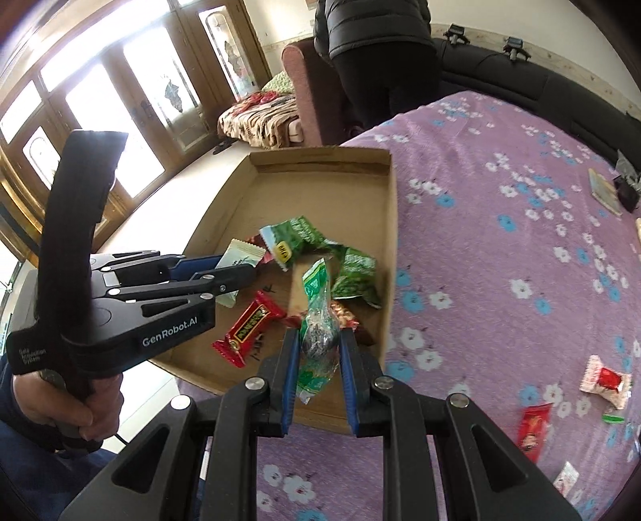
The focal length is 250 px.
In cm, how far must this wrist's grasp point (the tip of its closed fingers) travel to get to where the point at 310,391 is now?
2.9

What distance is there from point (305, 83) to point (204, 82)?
79.60 inches

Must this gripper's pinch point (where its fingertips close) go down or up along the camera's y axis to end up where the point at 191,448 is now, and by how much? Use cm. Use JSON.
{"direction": "down", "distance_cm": 1.7}

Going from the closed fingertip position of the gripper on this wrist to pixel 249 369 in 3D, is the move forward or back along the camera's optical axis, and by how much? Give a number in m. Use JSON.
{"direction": "forward", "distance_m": 0.064}

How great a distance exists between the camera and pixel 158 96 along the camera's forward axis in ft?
5.82

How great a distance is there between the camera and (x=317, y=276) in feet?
0.41

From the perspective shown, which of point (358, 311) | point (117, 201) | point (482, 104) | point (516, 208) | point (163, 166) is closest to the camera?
point (358, 311)

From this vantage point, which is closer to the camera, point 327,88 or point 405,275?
point 405,275

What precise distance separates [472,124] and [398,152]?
8.25 inches

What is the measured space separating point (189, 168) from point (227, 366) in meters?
2.90

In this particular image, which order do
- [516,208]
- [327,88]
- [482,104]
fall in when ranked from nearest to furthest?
[516,208] → [482,104] → [327,88]

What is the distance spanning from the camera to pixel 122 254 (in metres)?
0.15

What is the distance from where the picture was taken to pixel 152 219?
6.400ft

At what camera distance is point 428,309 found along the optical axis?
0.20 m

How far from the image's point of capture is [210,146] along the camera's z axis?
256.0 centimetres

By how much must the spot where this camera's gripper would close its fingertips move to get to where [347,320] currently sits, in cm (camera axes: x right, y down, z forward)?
(1.8, -0.2, 3.9)

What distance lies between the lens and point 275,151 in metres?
0.31

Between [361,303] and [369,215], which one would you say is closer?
[361,303]

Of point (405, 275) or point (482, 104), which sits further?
point (482, 104)

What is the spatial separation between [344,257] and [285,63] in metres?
1.33

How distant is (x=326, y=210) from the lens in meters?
0.28

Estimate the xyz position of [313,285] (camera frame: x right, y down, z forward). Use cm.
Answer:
(-0.3, 0.7, 12.3)

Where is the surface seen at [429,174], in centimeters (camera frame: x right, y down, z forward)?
(14.8, -13.0, 29.1)

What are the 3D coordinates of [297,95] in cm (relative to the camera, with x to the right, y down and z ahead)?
(-12.6, -97.6, 111.8)

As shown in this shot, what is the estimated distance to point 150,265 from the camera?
14.5cm

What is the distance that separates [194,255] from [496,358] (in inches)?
12.28

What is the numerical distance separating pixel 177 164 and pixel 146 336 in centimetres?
312.3
